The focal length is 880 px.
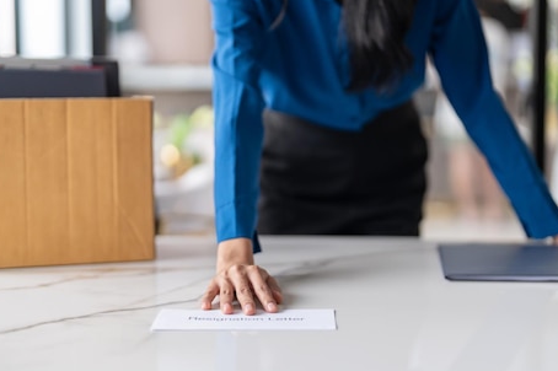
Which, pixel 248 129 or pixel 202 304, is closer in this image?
pixel 202 304

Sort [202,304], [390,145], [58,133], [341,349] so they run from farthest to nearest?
[390,145] → [58,133] → [202,304] → [341,349]

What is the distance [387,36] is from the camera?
1.34 metres

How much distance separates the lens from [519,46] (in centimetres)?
324

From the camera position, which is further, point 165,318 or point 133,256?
point 133,256

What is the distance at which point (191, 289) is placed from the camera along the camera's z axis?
1051 mm

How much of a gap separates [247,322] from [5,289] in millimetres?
341

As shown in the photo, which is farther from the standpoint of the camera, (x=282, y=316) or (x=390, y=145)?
(x=390, y=145)

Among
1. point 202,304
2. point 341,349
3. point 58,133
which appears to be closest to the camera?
point 341,349

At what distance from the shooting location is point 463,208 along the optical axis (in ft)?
11.3

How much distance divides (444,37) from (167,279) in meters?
0.63

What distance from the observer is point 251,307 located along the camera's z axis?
0.92 m

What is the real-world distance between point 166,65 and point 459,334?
2.81 meters

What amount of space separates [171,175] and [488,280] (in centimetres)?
170

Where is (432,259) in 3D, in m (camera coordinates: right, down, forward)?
(0.21, 0.10, 1.20)

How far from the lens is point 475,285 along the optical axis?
104cm

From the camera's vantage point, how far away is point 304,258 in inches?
48.1

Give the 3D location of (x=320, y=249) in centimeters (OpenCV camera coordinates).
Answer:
(6, 9, 129)

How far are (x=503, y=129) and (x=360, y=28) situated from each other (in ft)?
0.90

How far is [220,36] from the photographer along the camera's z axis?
4.12ft

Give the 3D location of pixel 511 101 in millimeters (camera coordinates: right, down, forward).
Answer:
(877, -317, 3287)

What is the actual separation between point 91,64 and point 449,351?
0.73 metres

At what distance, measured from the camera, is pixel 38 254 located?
119 cm
